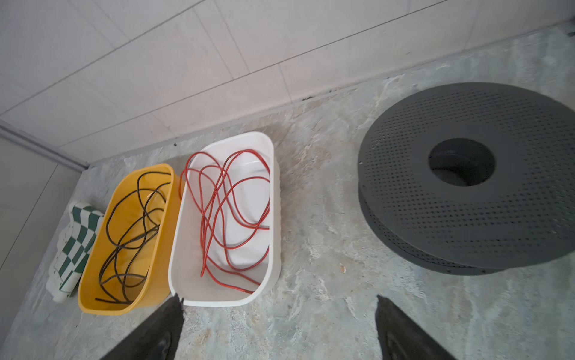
The white bin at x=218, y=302 is located eighteen centimetres from the end effector's fingertips.
Measured left/right from the fingertips, the dark perforated spool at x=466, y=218 sits eighteen centimetres right.
Depth-wise, along the approach, the dark perforated spool lies in front of the fingers by ten centimetres.
